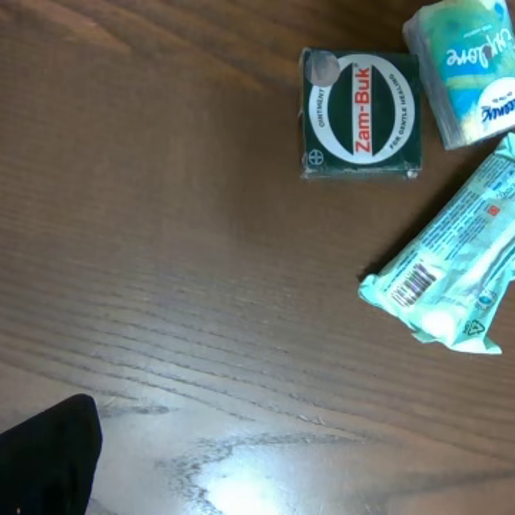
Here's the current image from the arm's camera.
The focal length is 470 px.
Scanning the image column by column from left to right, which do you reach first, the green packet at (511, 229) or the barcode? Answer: The barcode
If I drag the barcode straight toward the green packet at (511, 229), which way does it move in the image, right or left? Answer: Right
